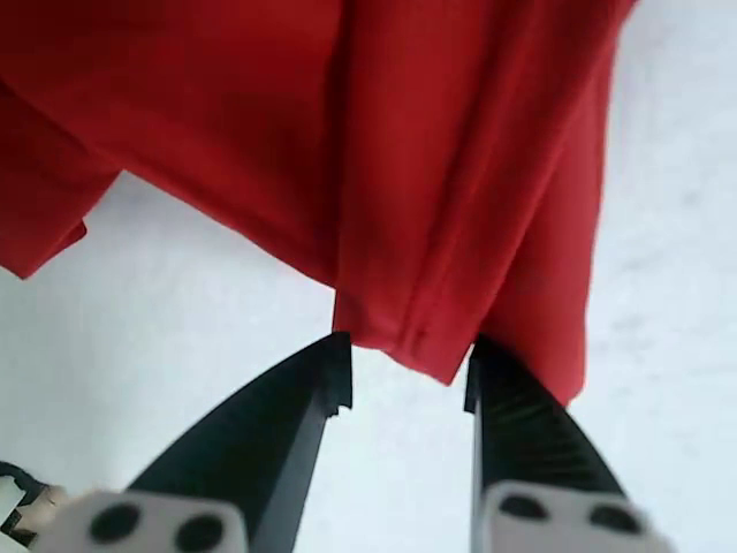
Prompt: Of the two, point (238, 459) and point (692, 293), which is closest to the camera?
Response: point (238, 459)

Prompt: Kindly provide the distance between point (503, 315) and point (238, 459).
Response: about 6.8 centimeters

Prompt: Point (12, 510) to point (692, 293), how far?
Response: about 23.2 centimeters

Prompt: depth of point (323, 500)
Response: about 18.6 centimeters

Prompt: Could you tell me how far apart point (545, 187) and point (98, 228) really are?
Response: about 11.6 centimeters

